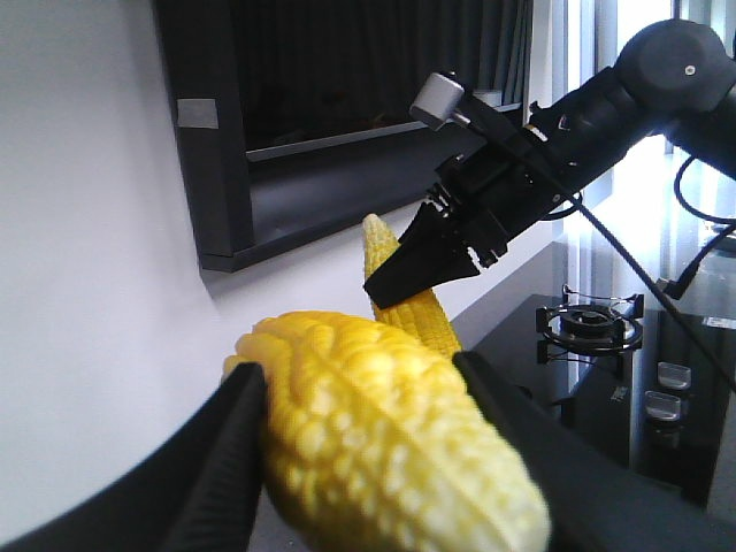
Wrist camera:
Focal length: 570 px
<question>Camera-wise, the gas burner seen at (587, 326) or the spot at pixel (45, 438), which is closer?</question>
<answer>The spot at pixel (45, 438)</answer>
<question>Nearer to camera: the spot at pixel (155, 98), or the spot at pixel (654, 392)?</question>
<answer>The spot at pixel (155, 98)</answer>
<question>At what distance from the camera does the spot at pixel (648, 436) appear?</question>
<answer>73.5 cm</answer>
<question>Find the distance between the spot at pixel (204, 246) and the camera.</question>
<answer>64.5 cm</answer>
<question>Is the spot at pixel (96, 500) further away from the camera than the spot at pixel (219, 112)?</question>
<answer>No</answer>
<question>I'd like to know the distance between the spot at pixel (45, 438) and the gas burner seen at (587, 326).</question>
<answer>84.2 cm</answer>
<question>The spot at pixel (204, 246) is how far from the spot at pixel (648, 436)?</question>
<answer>60.7 cm</answer>
